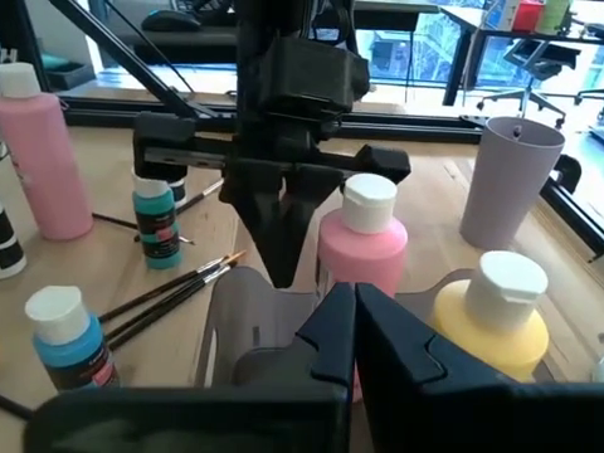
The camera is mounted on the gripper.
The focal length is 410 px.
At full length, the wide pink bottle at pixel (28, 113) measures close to 16.4 centimetres.
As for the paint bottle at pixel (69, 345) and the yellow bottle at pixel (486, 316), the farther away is the paint bottle.
